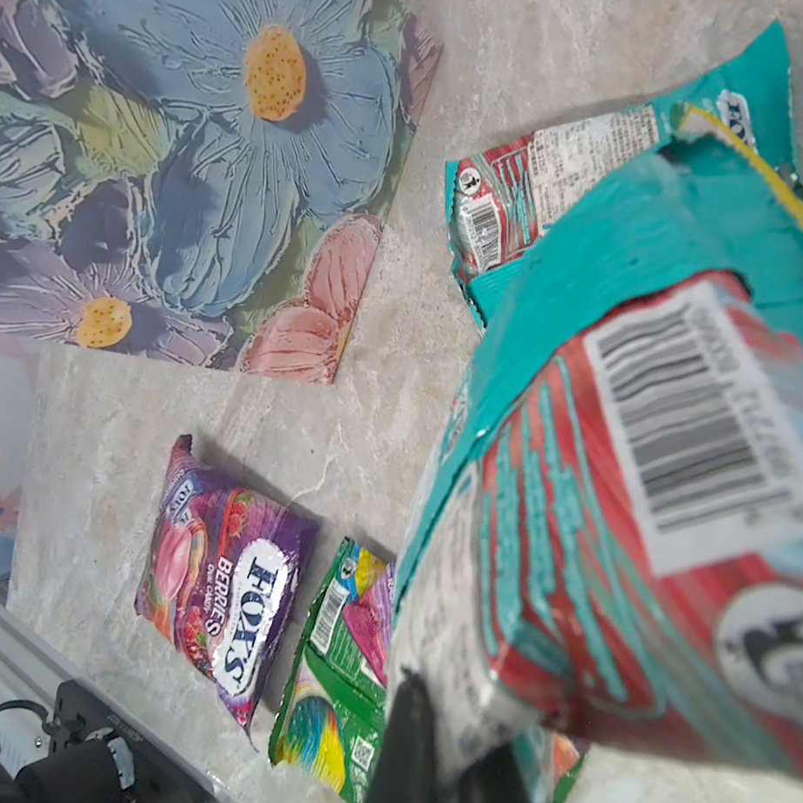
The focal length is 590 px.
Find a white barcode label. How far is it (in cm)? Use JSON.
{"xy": [334, 603], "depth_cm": 33.5}
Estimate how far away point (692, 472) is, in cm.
6.9
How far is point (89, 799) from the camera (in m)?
0.425
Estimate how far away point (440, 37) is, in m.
0.356
